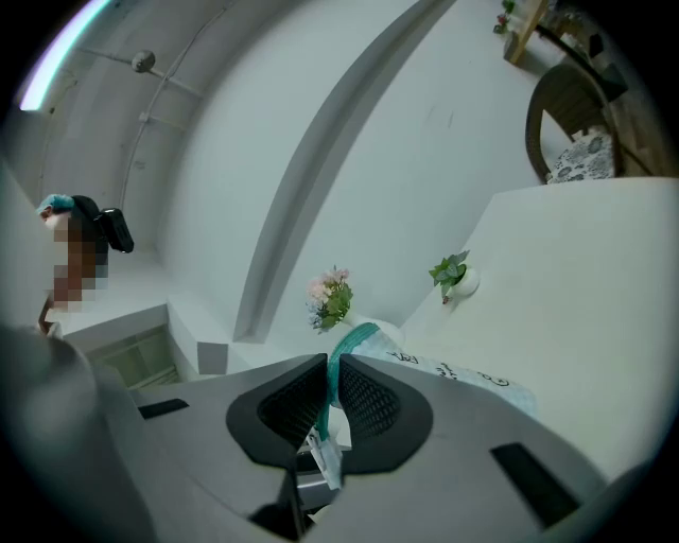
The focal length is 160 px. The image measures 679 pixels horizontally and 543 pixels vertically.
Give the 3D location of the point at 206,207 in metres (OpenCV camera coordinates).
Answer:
(-0.801, -0.416, 0.787)

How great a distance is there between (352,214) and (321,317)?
472 mm

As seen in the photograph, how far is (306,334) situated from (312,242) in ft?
1.65

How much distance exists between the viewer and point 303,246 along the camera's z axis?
0.78m

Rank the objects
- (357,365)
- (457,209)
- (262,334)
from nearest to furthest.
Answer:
1. (357,365)
2. (457,209)
3. (262,334)

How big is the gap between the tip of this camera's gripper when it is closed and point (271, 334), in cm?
98.6

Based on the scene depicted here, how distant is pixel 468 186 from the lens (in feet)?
1.67

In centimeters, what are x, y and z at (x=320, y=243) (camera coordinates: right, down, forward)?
(-7.2, -14.8, 74.7)

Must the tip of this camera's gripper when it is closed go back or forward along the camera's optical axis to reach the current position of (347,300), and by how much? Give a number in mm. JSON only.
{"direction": "forward", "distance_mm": 366}

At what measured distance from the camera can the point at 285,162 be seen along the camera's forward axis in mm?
584

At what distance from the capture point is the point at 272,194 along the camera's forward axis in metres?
0.63

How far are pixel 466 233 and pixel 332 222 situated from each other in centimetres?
58.4

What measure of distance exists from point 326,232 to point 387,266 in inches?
12.59

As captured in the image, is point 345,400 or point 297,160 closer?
point 345,400

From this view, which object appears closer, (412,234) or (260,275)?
(412,234)

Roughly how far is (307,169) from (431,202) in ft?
1.92

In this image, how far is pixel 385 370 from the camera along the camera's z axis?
8.1 centimetres

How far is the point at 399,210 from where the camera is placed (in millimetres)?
618

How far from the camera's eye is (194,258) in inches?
35.16

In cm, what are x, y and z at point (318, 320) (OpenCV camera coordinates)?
(-4.7, 12.7, 42.7)

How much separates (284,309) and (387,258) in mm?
614

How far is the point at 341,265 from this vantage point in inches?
28.87

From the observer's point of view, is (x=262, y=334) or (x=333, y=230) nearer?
(x=333, y=230)

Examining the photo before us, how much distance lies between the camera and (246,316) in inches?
35.31

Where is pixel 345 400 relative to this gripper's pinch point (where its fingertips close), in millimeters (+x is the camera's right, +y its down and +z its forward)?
(13, 34, -13)

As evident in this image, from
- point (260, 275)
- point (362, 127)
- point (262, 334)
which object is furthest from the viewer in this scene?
point (262, 334)

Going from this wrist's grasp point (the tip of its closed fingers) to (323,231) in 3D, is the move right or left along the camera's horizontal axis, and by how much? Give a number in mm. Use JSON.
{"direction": "left", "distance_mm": 54}
